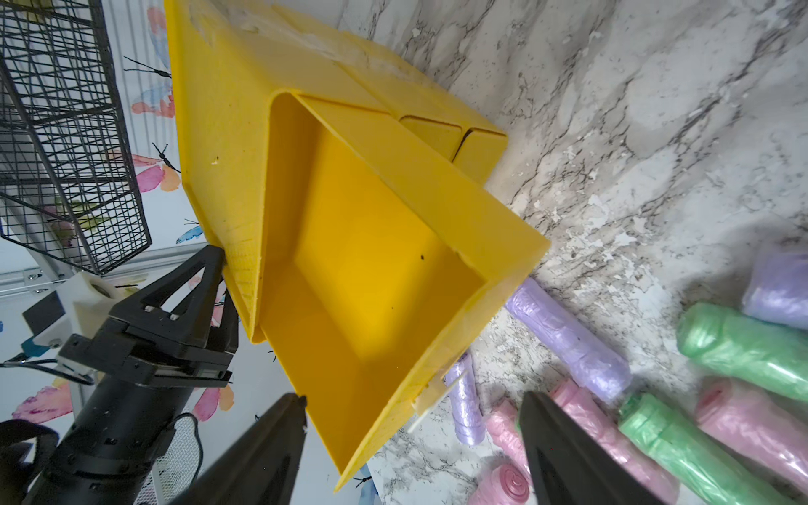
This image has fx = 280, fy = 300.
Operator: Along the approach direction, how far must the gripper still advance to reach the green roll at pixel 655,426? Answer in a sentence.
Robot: The approach-axis offset between the TCP and the green roll at pixel 655,426 is 2.8 inches.
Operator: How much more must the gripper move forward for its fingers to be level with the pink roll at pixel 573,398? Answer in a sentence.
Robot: The remaining forward travel before the fingers are even with the pink roll at pixel 573,398 is 4.3 inches.
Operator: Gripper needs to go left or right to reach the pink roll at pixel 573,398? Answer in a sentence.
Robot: To reach the pink roll at pixel 573,398, the hand has to go right.
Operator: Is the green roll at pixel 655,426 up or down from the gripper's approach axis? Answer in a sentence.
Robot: In the end effector's frame, the vertical direction toward the green roll at pixel 655,426 is down.
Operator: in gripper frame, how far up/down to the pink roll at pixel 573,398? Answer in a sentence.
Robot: For the arm to point straight at the pink roll at pixel 573,398, its up/down shift in the tool frame is 5.3 inches down.
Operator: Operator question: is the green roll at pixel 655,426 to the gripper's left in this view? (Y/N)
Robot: N
